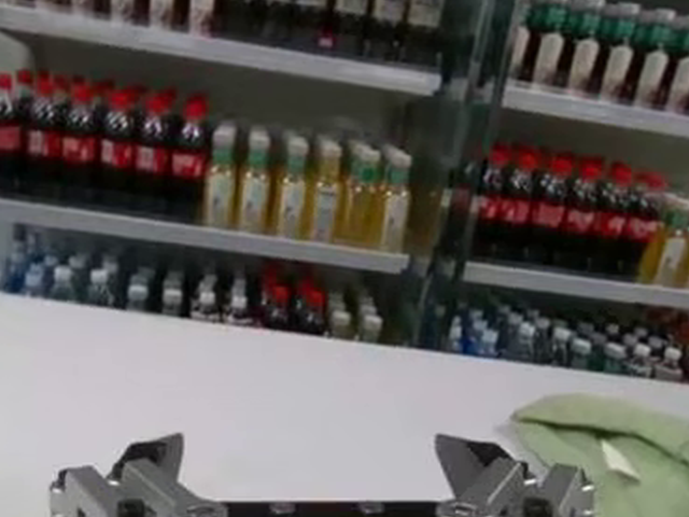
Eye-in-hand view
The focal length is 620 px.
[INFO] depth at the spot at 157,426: 0.37 m
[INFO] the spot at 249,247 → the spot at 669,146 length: 1.17 m
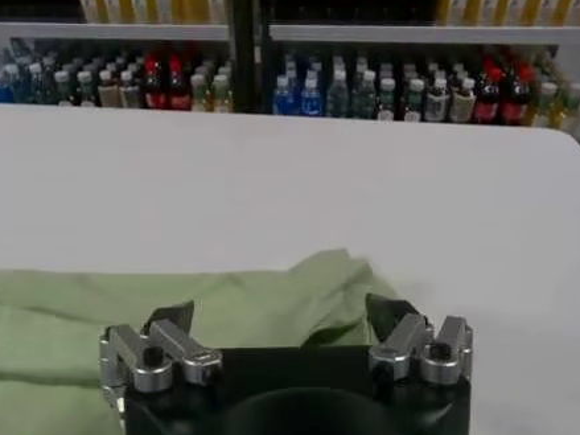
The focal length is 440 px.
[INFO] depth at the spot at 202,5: 1.18 m
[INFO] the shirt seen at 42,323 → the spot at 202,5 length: 1.11 m
